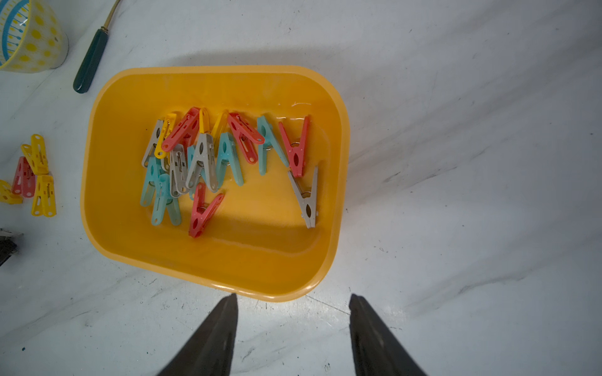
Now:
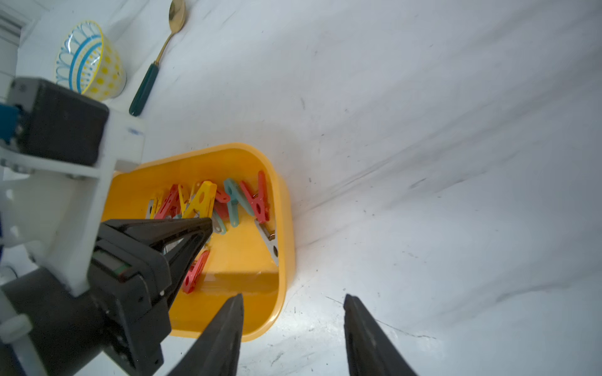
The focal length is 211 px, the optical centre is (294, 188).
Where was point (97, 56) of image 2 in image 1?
[26, 15]
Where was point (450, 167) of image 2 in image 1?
[423, 162]
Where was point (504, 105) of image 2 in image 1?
[478, 99]
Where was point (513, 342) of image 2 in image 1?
[471, 330]
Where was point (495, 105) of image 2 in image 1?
[469, 98]
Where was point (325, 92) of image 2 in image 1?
hidden
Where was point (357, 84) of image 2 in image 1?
[334, 68]
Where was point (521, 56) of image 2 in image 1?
[498, 48]
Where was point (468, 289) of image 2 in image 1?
[434, 282]
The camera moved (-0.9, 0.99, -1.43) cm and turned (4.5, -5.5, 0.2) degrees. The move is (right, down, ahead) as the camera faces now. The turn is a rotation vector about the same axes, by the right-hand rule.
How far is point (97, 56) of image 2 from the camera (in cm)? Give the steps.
Same point in image 1: (26, 15)
Lens distortion: small, but non-square pixels can throw off triangulation
Estimated depth ≈ 35.0 cm
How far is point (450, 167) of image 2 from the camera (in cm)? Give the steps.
Same point in image 1: (423, 162)
Lens distortion: small
With the camera's turn undone = (423, 162) rotated by (-4.5, 5.5, -0.2) degrees = (452, 177)
Shift in y = 177 - 167 = 10 px
Pixels from centre = 177 - 188 = -11 px
Depth = (focal length × move down - pixels from centre × move ahead) / shift = (211 × 0.99 - (-11) × (-1.43)) / 10 = (208.89 - 15.73) / 10 = 193.16 / 10 = 19.3 cm
